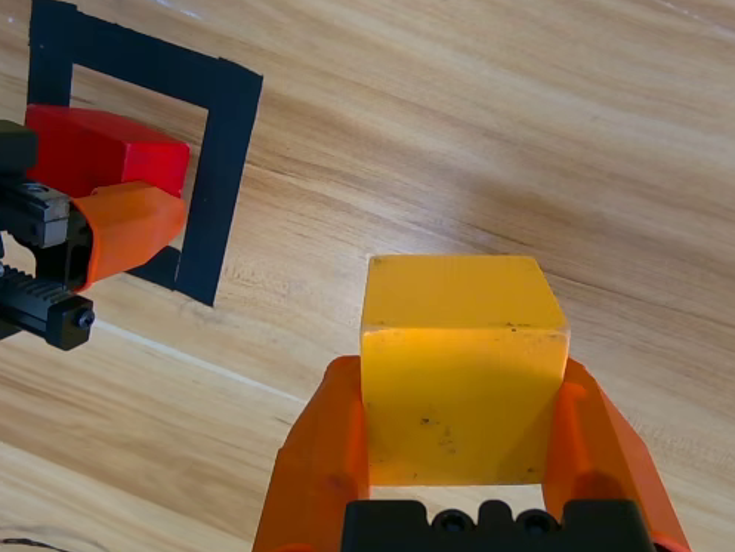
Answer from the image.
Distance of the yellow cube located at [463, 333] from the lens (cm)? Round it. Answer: 12 cm
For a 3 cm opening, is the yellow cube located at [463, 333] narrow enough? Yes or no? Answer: No
